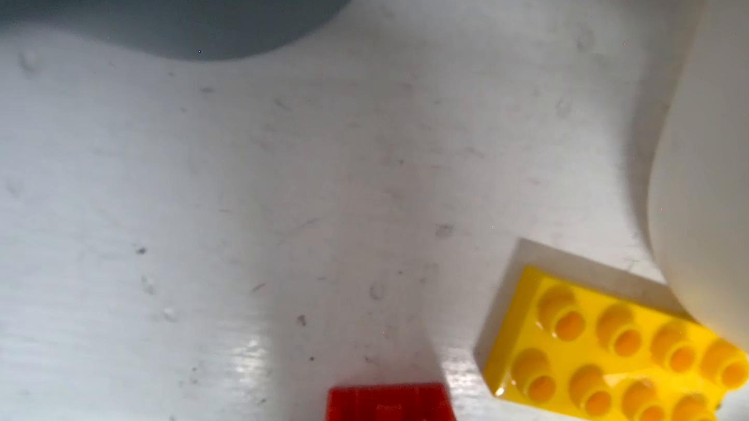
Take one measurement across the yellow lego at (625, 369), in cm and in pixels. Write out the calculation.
Physical span ≈ 6.4 cm
Edge pixels: (501, 327), (720, 402)
Apparent span = √((720 − 501)² + (402 − 327)²) = 231 px
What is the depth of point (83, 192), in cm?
7.6
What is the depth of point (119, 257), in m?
0.08
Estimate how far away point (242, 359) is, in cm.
8.9
